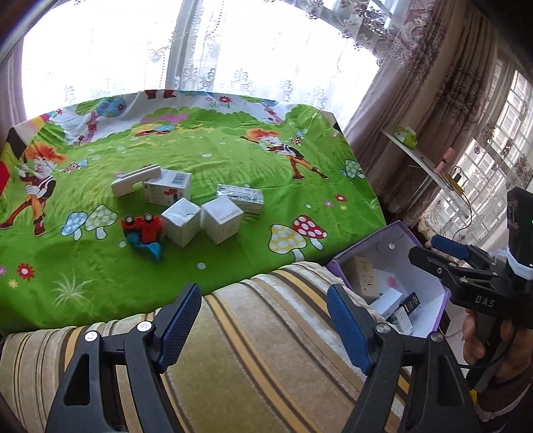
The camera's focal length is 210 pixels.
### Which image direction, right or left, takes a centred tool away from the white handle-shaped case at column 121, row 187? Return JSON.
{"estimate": "right"}

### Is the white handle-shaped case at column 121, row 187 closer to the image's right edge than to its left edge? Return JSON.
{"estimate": "no"}

